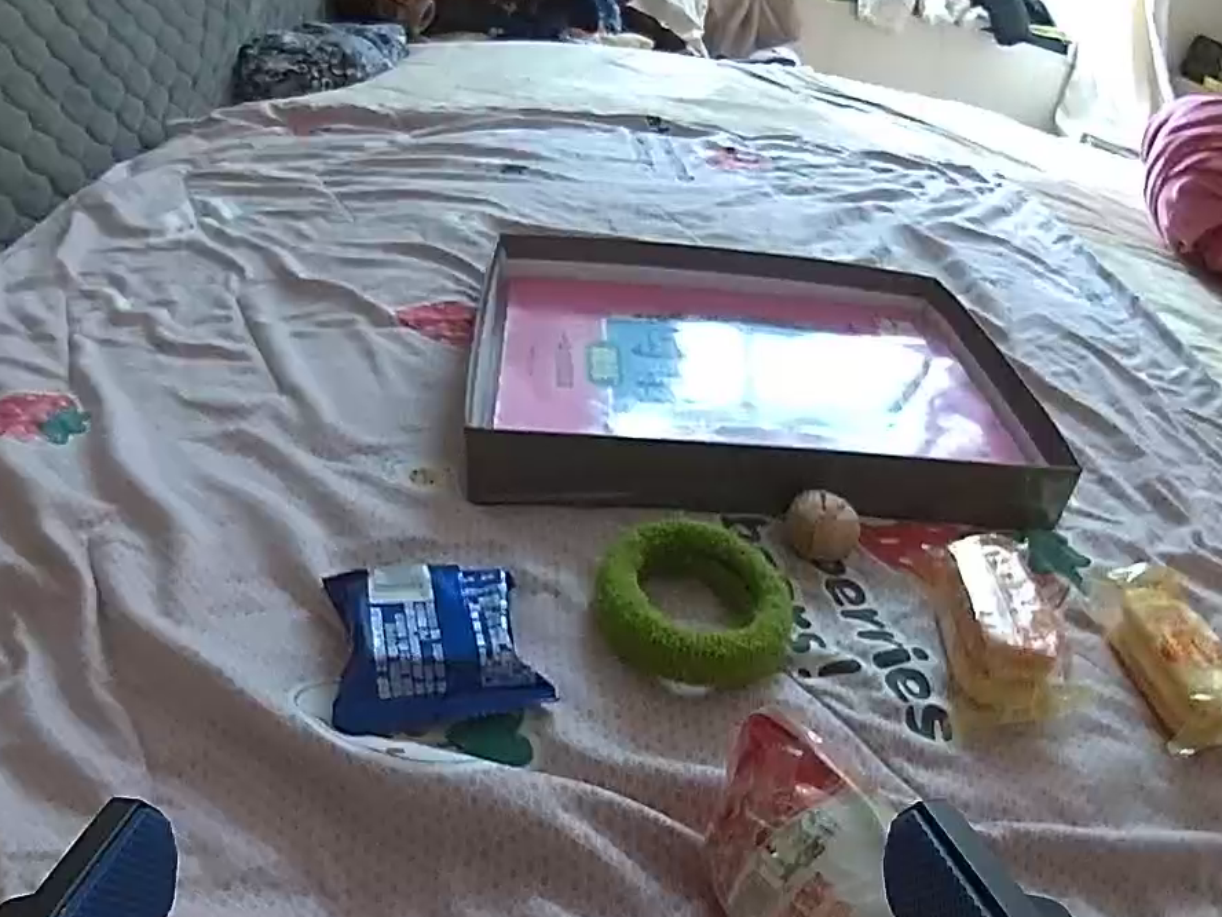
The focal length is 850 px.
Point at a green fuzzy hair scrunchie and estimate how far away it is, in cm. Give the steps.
Pixel: (738, 569)
Edges: (596, 586), (793, 619)
Apparent size = √((793 - 596)² + (619 - 586)²) = 200 px
Actual size ≈ 7.4 cm
Depth = focal length × actual size / apparent size = 850 × 7.4 / 200 = 31.4 cm
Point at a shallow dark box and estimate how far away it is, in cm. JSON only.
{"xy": [508, 464], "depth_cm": 37.7}
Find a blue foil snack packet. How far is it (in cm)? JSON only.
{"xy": [431, 632], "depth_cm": 28.4}
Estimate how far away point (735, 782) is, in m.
0.226
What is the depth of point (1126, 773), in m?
0.262
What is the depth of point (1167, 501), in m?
0.401
